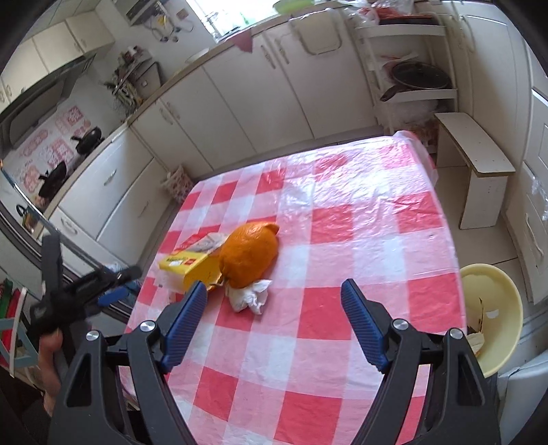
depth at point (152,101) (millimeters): 974
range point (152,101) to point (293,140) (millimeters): 927
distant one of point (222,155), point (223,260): point (222,155)
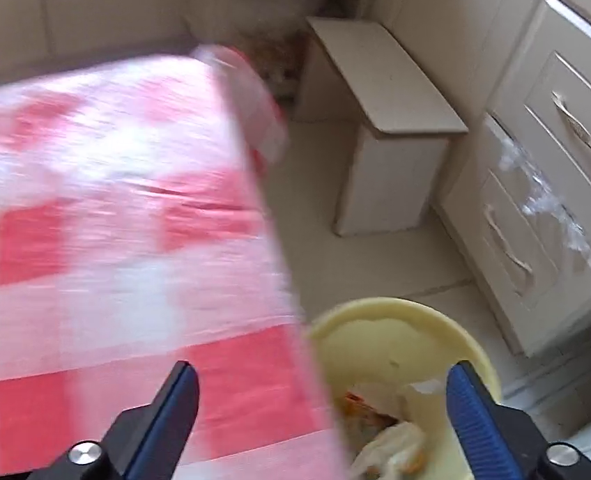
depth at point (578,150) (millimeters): 455
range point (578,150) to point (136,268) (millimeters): 523
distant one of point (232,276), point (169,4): point (169,4)
